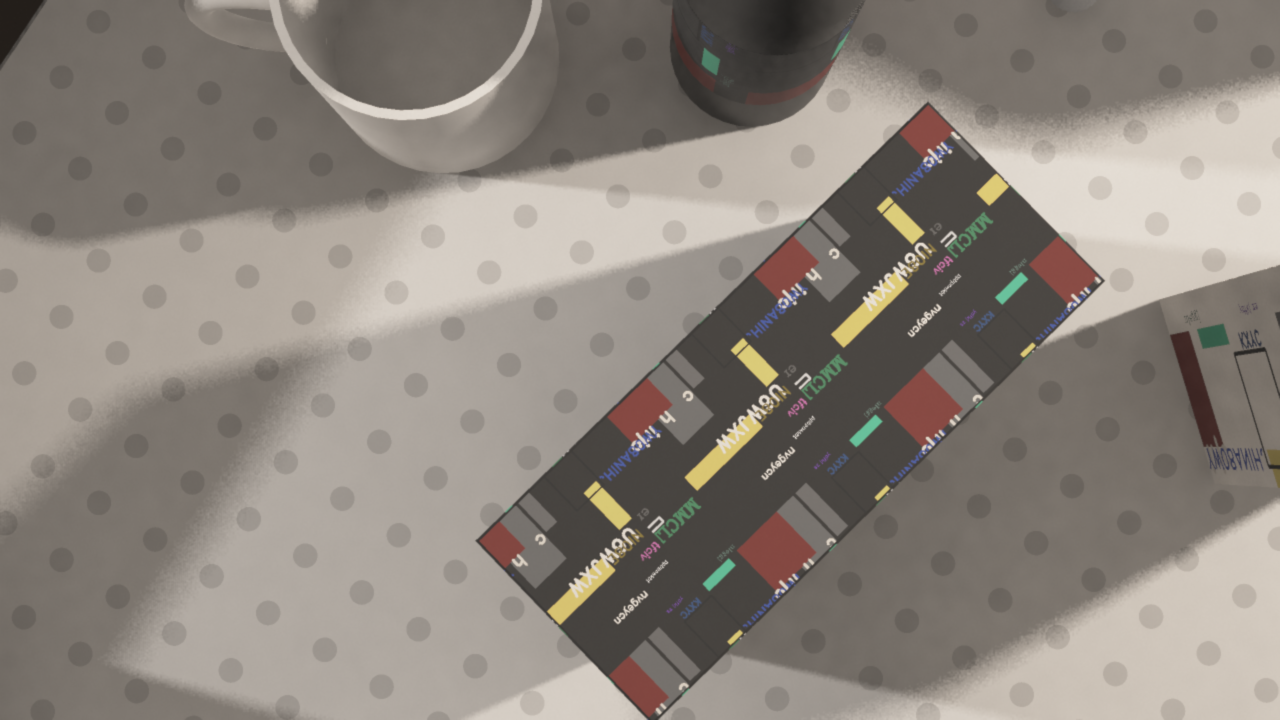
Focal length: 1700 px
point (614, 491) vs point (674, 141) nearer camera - point (614, 491)
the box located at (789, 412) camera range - 0.422 meters
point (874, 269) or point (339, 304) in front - point (874, 269)
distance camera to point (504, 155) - 0.625 meters
